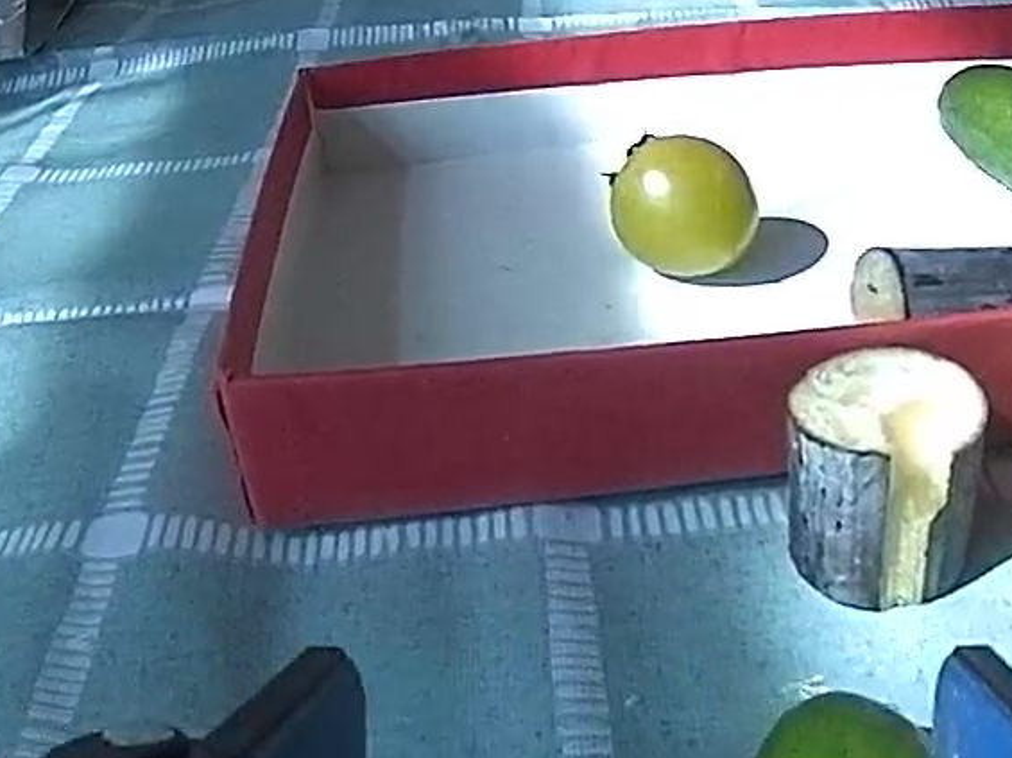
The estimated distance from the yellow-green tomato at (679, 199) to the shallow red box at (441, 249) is 7.3 centimeters.
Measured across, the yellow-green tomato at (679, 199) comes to 3.5 centimeters.
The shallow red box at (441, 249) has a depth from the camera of 34.9 centimeters.
